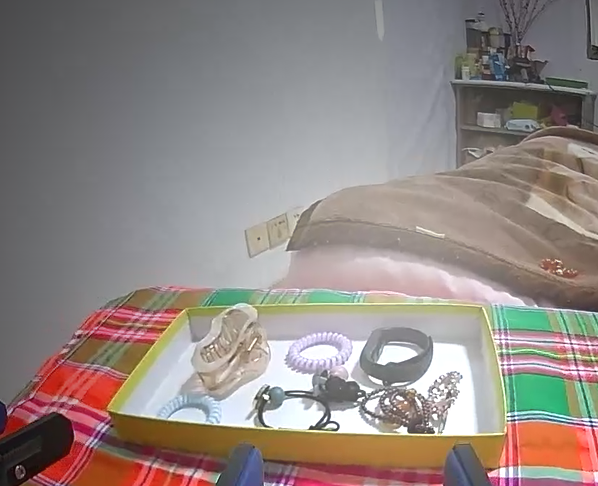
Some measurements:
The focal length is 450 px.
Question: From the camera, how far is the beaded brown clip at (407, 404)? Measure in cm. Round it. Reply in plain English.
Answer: I'd say 29 cm.

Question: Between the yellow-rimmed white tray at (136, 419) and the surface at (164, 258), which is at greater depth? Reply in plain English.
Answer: The surface at (164, 258), by depth.

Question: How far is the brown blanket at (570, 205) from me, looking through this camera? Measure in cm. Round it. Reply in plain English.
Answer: It's 71 cm away.

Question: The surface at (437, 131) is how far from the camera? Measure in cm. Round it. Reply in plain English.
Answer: It's roughly 217 cm from the lens.

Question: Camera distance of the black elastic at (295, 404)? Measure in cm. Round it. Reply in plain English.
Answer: 32 cm, roughly.

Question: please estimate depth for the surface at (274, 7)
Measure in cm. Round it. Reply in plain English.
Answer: That's 129 cm.

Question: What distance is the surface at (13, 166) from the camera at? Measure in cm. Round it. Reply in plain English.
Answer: Somewhere near 82 cm.

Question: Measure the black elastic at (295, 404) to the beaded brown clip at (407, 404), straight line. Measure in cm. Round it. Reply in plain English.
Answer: It comes to 8 cm.

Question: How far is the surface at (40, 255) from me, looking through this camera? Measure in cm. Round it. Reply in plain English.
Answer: Its depth is about 89 cm.

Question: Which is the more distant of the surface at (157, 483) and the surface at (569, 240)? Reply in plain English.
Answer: I think the surface at (569, 240).

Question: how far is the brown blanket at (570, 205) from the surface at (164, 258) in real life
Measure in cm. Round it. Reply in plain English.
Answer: Estimated: 97 cm.

